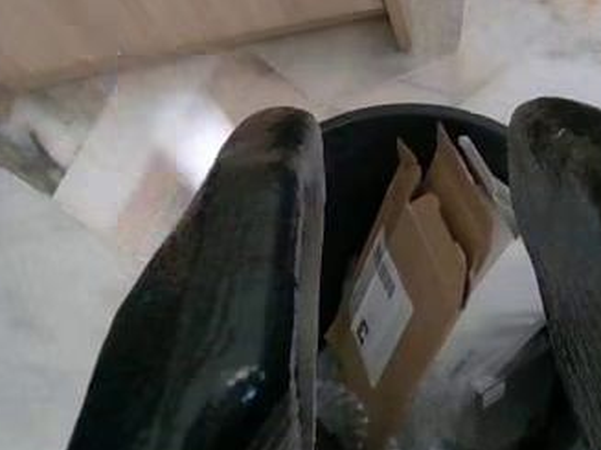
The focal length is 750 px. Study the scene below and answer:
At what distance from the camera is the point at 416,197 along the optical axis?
599 millimetres

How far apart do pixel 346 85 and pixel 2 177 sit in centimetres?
47.7

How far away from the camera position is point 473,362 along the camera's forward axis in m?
0.593

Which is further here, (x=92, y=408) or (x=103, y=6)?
(x=103, y=6)

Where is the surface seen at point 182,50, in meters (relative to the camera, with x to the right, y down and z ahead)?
(-0.150, -0.221, 0.939)

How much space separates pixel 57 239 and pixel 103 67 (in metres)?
0.225

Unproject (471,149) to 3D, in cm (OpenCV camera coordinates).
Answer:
(12.8, -5.7, 55.7)

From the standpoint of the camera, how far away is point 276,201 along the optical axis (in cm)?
7.0

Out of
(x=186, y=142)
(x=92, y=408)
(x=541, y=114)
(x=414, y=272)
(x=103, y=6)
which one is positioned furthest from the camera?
(x=186, y=142)

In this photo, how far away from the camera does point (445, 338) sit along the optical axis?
57.2 cm

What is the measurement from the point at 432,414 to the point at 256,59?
1.742ft

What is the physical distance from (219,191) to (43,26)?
871mm

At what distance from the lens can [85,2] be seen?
0.822 metres

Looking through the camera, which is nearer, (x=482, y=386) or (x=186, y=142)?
(x=482, y=386)

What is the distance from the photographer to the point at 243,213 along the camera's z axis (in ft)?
0.224

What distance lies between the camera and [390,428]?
628mm

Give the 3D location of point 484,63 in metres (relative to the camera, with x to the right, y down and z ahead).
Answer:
(0.218, -0.192, 0.866)

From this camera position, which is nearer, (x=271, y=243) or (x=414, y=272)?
(x=271, y=243)

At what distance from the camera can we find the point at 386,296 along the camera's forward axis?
63.9cm

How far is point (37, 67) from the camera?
3.108 ft

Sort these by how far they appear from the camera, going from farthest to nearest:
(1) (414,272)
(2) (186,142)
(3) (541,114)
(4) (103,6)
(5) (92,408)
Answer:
(2) (186,142) > (4) (103,6) > (1) (414,272) > (3) (541,114) > (5) (92,408)

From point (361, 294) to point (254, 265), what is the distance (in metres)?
0.609

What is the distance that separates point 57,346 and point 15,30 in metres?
0.371
